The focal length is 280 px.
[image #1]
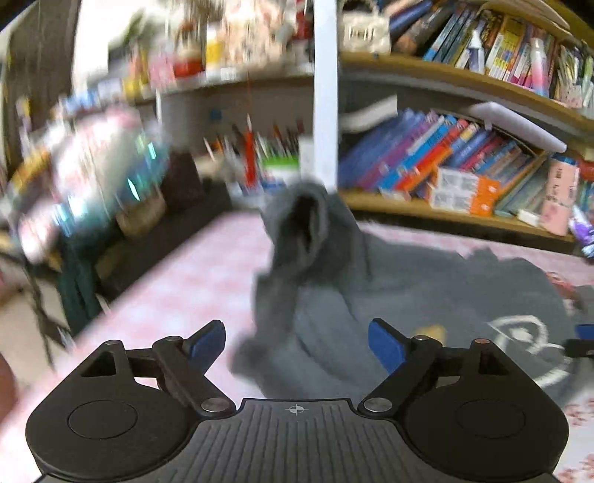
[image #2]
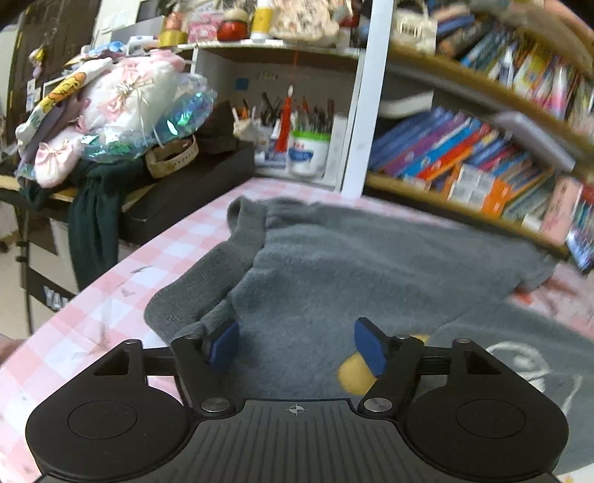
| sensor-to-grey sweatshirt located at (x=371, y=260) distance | 238 mm |
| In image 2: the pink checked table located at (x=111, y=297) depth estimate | 181 mm |
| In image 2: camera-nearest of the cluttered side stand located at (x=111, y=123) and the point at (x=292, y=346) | The point at (x=292, y=346) |
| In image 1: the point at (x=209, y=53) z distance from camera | 478 mm |
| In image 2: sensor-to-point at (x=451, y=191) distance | 519 mm |
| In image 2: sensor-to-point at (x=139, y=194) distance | 334 mm |
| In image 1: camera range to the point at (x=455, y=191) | 482 mm |
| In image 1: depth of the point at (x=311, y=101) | 699 mm |
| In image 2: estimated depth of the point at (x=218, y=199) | 400 mm |
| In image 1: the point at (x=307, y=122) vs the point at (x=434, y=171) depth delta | 141 mm |
